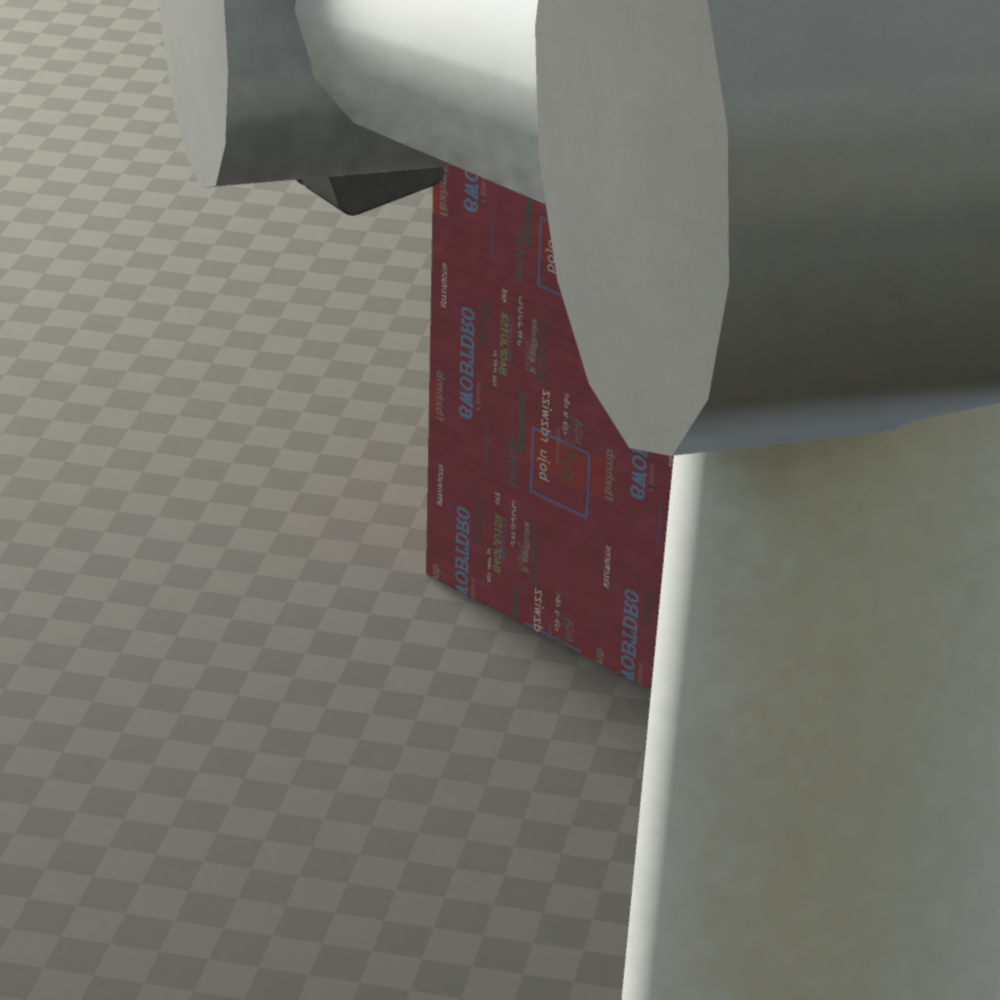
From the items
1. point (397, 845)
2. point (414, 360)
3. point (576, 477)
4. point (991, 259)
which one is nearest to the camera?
point (991, 259)

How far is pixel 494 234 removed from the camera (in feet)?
3.340

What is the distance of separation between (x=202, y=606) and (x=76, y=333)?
0.715 ft

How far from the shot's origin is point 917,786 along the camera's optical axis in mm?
478

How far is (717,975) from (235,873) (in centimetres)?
45.8

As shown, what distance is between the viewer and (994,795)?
1.592 ft

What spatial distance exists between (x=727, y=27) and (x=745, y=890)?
158 mm

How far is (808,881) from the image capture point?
1.607ft

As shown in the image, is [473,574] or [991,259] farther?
[473,574]

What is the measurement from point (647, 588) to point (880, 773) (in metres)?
0.552

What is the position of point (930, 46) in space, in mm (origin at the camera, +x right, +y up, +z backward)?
(56, 59, -403)

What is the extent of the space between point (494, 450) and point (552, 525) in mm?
33

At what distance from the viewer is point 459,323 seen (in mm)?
1045

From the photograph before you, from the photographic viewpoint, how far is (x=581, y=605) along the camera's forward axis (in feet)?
3.456

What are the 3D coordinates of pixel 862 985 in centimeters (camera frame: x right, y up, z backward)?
(5.8, -7.8, -50.1)

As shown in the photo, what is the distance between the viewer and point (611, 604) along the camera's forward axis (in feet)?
3.421

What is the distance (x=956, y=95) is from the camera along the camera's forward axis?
40.3 centimetres

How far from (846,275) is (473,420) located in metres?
0.655

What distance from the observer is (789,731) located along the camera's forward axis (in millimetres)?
476

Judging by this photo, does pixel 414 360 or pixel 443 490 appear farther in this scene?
pixel 414 360

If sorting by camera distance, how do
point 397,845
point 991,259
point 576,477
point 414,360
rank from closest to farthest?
point 991,259, point 397,845, point 576,477, point 414,360

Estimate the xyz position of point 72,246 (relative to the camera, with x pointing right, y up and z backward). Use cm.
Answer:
(-18.4, 10.9, -133.3)
